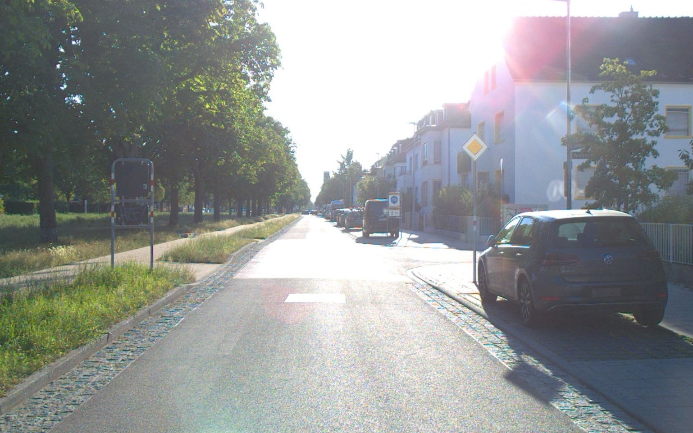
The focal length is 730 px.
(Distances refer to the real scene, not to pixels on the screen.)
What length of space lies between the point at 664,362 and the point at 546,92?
101 ft

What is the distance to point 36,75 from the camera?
796 inches

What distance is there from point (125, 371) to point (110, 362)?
1.30ft

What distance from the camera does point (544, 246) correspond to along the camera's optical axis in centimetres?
943

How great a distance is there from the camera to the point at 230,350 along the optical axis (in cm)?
758

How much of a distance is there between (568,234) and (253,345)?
418 centimetres

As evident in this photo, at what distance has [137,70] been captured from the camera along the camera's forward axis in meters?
20.2

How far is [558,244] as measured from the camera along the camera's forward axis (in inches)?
359

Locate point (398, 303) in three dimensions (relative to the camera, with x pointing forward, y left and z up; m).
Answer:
(11.66, -0.84, -1.33)

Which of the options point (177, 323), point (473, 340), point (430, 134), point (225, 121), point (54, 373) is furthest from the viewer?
point (430, 134)

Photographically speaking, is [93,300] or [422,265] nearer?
[93,300]

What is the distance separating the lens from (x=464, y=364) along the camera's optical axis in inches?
276

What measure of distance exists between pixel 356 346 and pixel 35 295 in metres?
4.33

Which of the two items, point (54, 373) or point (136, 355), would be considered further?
point (136, 355)

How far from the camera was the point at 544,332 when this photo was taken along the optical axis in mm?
9013

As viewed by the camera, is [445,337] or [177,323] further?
[177,323]

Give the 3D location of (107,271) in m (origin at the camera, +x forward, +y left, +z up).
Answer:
(12.51, 4.13, -0.92)

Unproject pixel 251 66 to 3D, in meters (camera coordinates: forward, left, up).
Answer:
(31.42, 4.15, 6.18)

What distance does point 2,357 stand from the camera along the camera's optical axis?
6.29m

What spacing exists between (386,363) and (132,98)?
61.4ft

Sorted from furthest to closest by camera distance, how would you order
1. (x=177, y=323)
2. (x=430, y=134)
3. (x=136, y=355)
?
(x=430, y=134), (x=177, y=323), (x=136, y=355)

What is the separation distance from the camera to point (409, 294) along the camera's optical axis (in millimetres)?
13232

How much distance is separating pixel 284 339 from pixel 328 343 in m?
0.60
